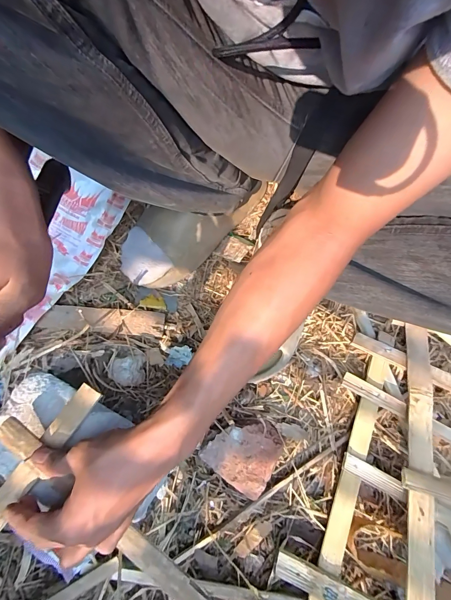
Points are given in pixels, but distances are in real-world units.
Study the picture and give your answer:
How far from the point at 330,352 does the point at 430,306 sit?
0.19m

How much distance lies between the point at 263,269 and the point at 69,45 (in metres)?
0.20

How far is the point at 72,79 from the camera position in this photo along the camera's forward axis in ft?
0.62

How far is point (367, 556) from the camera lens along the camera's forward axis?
0.35 metres

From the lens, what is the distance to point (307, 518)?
35.7 centimetres

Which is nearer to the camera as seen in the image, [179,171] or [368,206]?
[368,206]

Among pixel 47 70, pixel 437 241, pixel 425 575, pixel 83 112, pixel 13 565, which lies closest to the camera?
pixel 47 70

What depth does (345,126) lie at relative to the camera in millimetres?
320

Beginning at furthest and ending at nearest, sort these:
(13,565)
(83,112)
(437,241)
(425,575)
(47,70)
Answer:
(13,565) → (425,575) → (437,241) → (83,112) → (47,70)

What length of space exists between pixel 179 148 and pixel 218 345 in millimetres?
195

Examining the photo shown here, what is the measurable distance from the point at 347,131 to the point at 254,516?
43.7 cm

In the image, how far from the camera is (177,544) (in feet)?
1.16

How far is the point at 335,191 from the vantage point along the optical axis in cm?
23.7

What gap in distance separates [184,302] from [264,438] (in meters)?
0.21

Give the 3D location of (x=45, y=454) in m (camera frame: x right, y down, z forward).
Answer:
(-0.171, 0.147, 0.301)

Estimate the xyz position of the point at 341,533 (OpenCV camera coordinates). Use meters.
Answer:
(0.126, 0.252, 0.341)

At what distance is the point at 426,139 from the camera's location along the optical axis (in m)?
0.18

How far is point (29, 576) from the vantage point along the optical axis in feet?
1.10

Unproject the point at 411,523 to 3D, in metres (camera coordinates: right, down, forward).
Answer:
(0.191, 0.229, 0.323)

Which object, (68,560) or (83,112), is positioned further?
(68,560)

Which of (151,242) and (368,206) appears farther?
(151,242)

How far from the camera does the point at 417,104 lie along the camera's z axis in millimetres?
177

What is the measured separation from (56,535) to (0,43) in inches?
12.63
